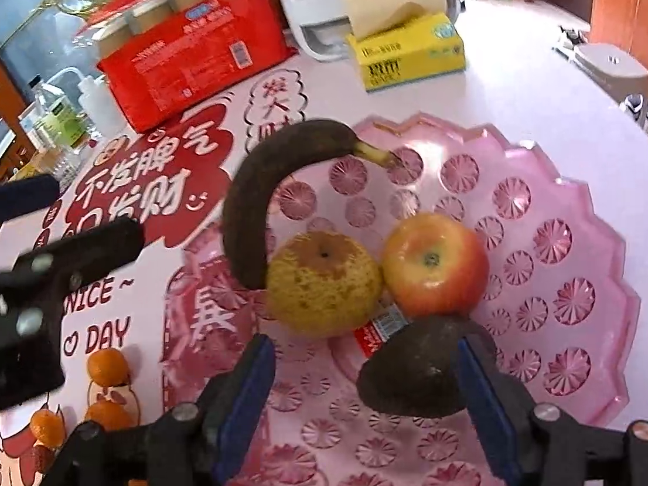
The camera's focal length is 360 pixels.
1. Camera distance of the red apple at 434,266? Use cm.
20.2 centimetres
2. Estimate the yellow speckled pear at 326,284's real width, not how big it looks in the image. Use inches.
2.7 inches
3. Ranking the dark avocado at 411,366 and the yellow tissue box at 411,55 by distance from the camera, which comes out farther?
the yellow tissue box
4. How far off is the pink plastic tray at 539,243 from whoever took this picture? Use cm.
21.5 centimetres
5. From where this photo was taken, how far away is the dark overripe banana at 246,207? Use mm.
223 millimetres
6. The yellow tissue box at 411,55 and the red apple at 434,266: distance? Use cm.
29.4 centimetres
